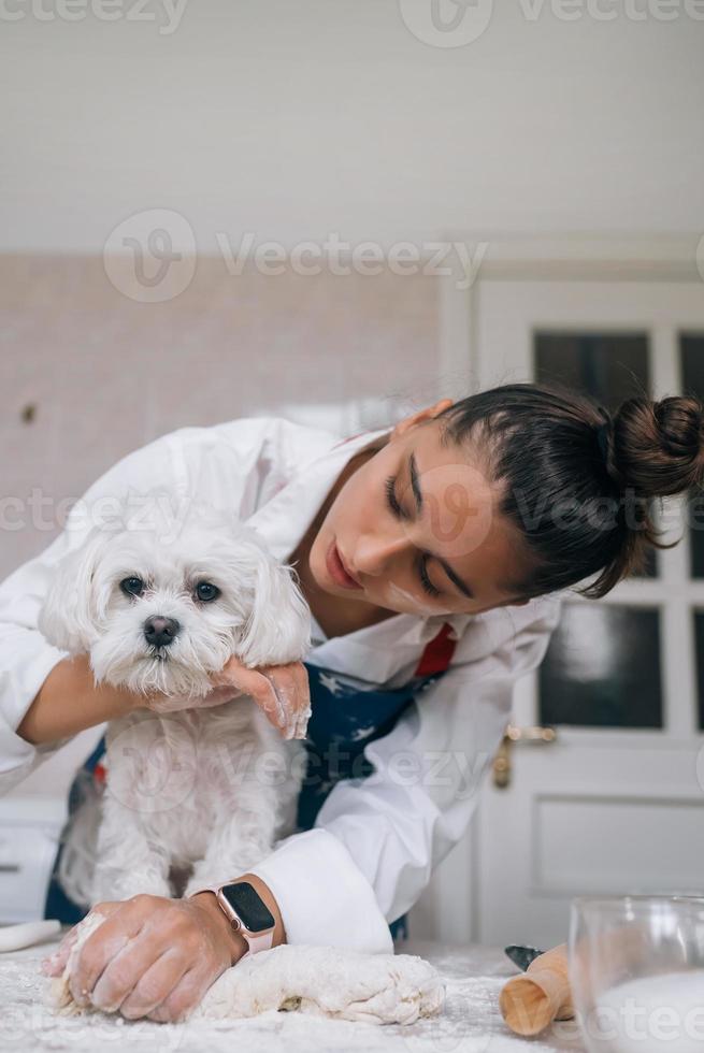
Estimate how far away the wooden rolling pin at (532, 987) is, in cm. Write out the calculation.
Endpoints: (538, 954), (538, 1036)
Actual size: about 5.9 cm
Apparent size = 1036 - 954 = 82 px
Focal length: about 960 px
Distance from the camera = focal length * actual size / apparent size = 960 * 5.9 / 82 = 69.1 cm
